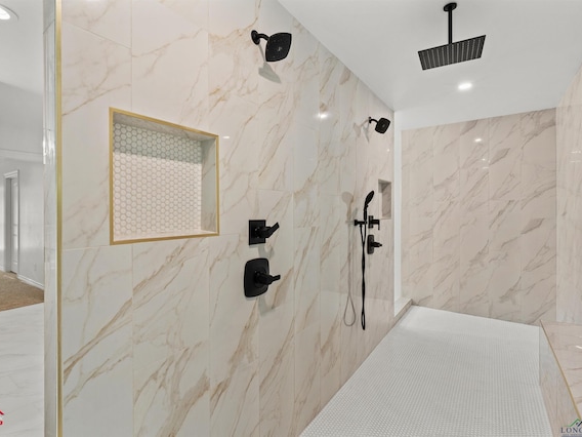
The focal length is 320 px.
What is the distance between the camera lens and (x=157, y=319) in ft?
3.76

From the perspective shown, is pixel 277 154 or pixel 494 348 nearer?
pixel 277 154

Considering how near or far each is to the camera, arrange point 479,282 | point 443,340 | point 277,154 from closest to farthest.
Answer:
point 277,154 < point 443,340 < point 479,282

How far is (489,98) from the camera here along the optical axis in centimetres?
350

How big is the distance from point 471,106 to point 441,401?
3.10 meters

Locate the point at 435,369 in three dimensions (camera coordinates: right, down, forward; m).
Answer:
(1.29, 1.35, 2.89)

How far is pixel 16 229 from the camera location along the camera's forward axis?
6.01 metres

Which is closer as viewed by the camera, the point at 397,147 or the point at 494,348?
the point at 494,348

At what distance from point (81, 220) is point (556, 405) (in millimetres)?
2646

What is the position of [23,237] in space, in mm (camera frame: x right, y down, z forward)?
(-5047, 357, 5791)

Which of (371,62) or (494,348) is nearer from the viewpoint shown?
(371,62)

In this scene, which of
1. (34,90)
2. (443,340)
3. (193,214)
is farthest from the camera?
(443,340)

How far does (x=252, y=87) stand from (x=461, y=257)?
13.1 ft

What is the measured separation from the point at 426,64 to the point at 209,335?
2.11 metres

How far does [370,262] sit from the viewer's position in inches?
123

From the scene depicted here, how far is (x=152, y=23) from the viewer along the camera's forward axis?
1.12 m

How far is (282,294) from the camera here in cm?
184

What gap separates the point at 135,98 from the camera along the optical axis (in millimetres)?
1066

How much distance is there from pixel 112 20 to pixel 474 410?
3.02 meters

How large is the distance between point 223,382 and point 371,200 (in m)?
2.12

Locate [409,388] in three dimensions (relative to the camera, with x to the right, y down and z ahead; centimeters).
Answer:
(94, 136, 258)

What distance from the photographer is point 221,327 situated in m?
1.43

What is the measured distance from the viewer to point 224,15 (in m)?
1.43
